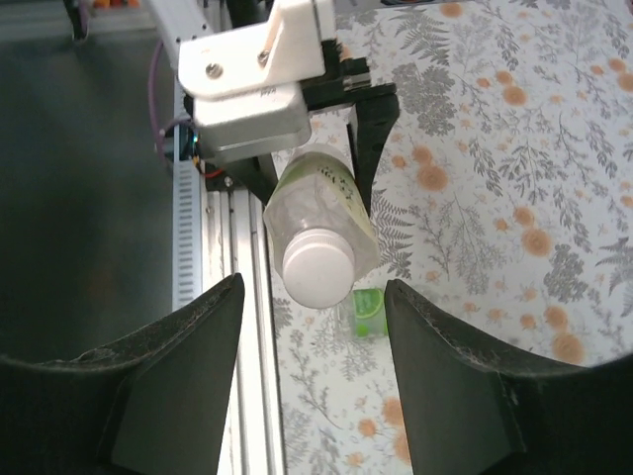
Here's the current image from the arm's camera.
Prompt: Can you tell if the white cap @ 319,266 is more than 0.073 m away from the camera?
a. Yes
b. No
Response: a. Yes

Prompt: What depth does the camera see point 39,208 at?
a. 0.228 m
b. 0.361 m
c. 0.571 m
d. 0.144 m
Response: c. 0.571 m

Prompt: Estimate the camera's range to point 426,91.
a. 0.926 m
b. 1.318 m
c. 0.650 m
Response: c. 0.650 m

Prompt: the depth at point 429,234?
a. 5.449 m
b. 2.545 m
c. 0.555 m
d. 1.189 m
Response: c. 0.555 m

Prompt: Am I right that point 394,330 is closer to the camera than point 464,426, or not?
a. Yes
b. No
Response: b. No

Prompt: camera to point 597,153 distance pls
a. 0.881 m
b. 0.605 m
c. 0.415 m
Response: b. 0.605 m

